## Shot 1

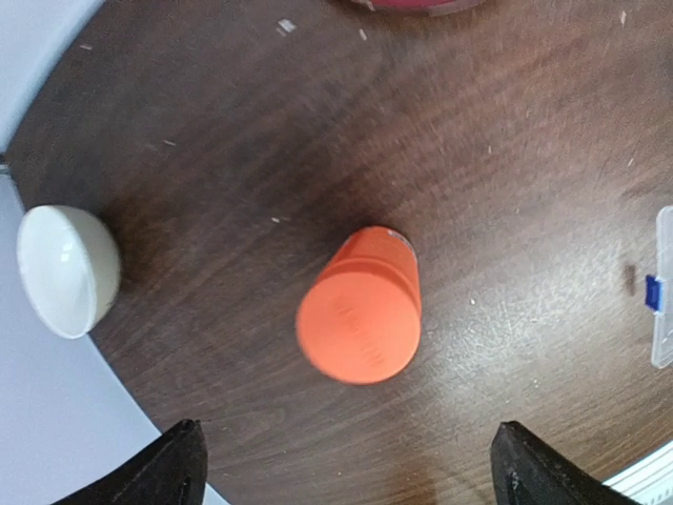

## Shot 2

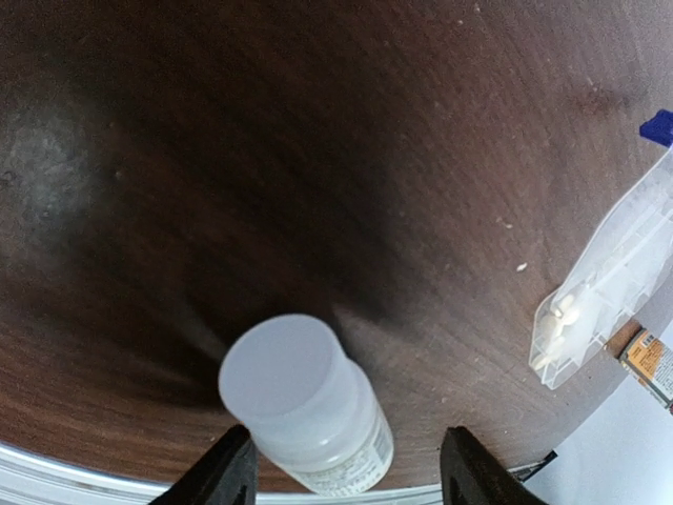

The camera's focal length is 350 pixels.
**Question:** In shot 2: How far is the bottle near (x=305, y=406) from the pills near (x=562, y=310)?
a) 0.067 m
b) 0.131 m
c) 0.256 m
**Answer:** b) 0.131 m

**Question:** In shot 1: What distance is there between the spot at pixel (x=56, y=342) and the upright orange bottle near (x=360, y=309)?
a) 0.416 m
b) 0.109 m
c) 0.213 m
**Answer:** a) 0.416 m

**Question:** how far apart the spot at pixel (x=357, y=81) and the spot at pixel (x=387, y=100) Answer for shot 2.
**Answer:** 0.008 m

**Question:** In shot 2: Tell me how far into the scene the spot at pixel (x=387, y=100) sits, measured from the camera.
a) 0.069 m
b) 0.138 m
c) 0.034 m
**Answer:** a) 0.069 m

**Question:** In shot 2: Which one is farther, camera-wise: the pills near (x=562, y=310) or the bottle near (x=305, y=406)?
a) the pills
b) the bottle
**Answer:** a) the pills

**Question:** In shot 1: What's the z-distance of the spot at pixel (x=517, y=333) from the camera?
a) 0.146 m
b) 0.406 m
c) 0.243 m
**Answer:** c) 0.243 m

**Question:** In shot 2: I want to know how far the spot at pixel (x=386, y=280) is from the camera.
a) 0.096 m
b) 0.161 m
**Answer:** a) 0.096 m

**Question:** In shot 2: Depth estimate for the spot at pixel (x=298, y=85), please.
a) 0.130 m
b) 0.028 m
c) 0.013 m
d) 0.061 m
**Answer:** d) 0.061 m

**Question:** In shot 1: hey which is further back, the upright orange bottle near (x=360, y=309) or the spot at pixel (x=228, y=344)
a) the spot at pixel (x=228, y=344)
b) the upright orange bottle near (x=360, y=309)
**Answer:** a) the spot at pixel (x=228, y=344)

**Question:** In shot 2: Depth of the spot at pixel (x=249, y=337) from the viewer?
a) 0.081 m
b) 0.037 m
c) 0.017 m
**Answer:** a) 0.081 m

